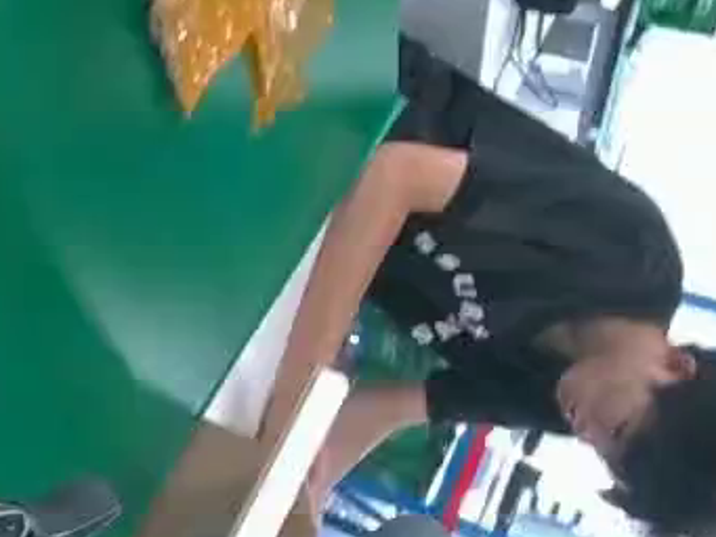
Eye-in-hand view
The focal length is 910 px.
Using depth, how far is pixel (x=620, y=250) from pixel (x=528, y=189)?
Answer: 16.0 cm
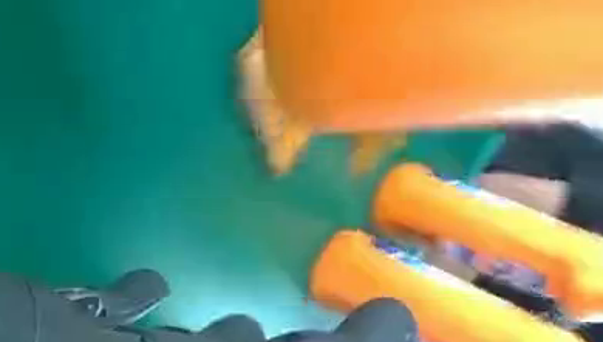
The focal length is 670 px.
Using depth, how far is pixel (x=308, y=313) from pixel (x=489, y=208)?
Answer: 20.5 cm
